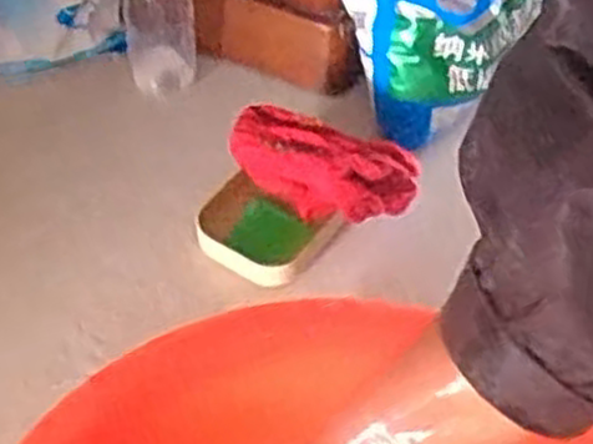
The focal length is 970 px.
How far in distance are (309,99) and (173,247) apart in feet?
0.61

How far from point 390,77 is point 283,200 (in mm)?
154

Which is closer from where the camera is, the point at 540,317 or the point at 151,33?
the point at 540,317

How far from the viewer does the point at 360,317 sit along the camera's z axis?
1.737 ft

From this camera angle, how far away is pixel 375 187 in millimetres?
687

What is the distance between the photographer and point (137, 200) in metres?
0.77

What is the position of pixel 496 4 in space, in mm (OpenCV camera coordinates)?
(154, -167, 735)

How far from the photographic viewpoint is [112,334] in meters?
0.67

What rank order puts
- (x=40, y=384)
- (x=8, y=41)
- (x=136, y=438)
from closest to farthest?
1. (x=136, y=438)
2. (x=40, y=384)
3. (x=8, y=41)

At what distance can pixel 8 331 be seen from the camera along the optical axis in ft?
2.24

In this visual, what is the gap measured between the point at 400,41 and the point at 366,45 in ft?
0.10

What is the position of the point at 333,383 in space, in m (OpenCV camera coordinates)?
(0.020, 0.088, 0.537)

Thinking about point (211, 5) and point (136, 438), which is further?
point (211, 5)

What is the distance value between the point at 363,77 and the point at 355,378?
0.35 meters

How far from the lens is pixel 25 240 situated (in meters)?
0.74

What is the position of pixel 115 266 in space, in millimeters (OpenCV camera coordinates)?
(-135, 33, 722)

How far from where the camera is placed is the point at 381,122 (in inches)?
30.89

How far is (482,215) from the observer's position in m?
0.40

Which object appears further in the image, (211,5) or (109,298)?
(211,5)

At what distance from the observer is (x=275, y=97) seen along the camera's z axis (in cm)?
81.5

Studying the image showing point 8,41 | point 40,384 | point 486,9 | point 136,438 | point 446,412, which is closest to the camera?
point 446,412

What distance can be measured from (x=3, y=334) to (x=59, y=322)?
39 millimetres

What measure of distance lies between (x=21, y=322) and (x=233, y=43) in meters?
0.28
